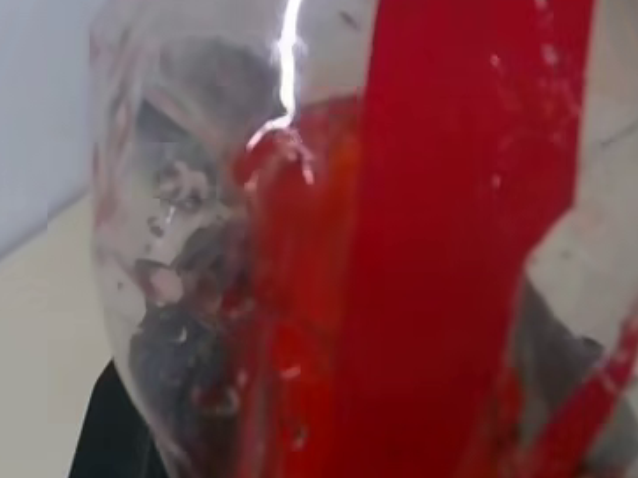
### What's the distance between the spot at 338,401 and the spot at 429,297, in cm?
2.5 centimeters.

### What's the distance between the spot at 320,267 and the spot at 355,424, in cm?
1.9 centimeters.

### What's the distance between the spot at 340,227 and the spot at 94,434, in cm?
4.6 centimeters.

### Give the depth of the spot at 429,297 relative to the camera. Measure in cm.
8.3 centimeters.

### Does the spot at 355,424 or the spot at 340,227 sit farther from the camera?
The spot at 340,227.

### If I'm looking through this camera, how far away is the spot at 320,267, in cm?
7.5 centimeters.

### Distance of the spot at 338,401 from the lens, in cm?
6.2 centimeters.

